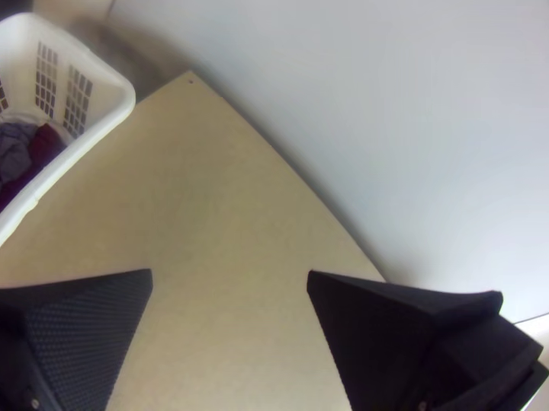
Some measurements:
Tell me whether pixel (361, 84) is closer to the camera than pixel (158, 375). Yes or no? No
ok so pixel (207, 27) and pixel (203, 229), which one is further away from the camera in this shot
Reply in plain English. I'd go with pixel (207, 27).
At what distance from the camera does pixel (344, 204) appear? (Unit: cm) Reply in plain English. It's about 71.9cm away.
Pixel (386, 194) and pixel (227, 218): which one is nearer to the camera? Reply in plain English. Pixel (227, 218) is the nearer one.
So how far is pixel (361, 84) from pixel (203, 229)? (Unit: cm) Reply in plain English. Looks like 41.3cm.
